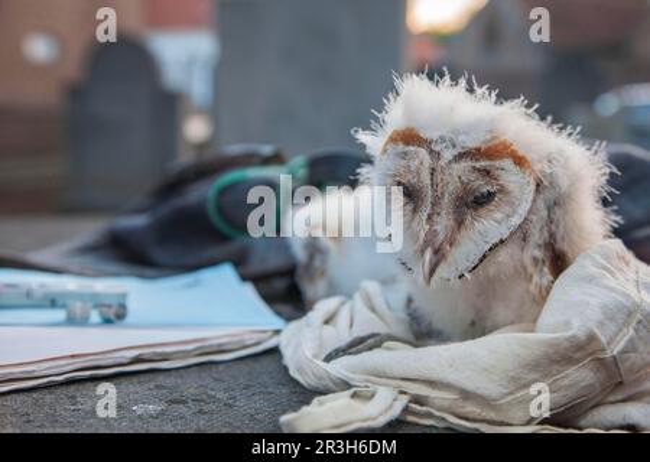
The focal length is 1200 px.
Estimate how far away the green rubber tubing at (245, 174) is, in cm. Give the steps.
Opposite edges: (221, 231), (304, 155)
Real size: about 7.3 cm
Apparent size = sqrt((304 - 221)^2 + (231 - 155)^2) = 113 px
Depth = focal length * real size / apparent size = 1200 * 7.3 / 113 = 77.5 cm
